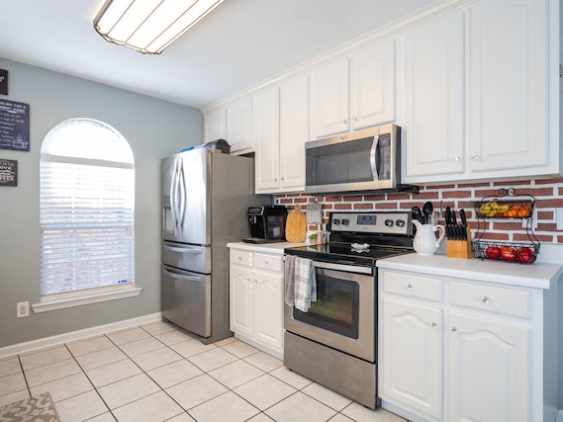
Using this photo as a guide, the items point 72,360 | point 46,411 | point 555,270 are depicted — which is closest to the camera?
point 555,270

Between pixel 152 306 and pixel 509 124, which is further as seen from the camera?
pixel 152 306

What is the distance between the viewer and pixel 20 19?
207 centimetres

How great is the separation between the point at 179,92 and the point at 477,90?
8.84 ft

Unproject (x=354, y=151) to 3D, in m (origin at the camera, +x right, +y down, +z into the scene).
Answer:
(0.51, -0.41, 2.26)

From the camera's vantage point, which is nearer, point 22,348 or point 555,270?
point 555,270

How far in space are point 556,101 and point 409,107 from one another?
73 centimetres

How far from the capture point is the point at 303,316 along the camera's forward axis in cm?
225

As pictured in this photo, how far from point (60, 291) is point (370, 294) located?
2.75 m

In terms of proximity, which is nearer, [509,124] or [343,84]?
[509,124]

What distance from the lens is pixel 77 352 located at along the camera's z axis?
273 centimetres

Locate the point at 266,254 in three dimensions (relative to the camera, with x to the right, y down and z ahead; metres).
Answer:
(-0.12, 0.35, 2.62)

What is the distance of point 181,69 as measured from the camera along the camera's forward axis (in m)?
2.79

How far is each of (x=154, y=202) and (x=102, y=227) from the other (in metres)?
0.57

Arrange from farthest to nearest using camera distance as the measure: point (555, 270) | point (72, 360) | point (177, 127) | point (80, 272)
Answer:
1. point (177, 127)
2. point (80, 272)
3. point (72, 360)
4. point (555, 270)

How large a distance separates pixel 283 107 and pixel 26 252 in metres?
2.53

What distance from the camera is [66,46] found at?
241 centimetres

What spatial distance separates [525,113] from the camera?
5.32ft

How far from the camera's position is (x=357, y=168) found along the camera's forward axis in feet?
7.38

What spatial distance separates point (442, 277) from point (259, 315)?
153 centimetres

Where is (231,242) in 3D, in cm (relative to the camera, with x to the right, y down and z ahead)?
(-47, 30, 302)

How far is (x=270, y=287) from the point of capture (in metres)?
2.58

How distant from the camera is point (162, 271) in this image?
3459 mm
